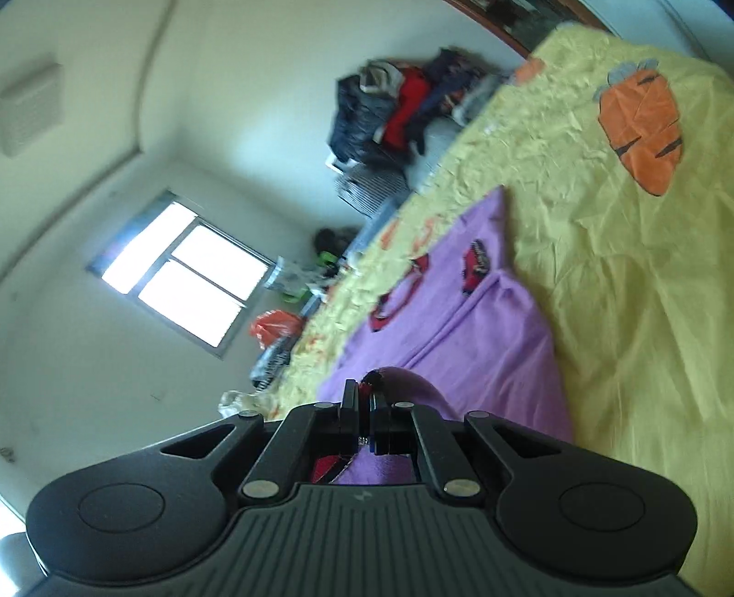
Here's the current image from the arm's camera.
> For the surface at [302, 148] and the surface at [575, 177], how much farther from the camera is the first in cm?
255.8
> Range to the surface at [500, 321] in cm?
27.4
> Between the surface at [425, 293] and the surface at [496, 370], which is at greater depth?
surface at [425, 293]
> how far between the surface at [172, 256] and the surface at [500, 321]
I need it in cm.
319.2
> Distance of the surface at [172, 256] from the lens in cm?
280.0
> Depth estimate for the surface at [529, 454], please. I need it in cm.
6.9
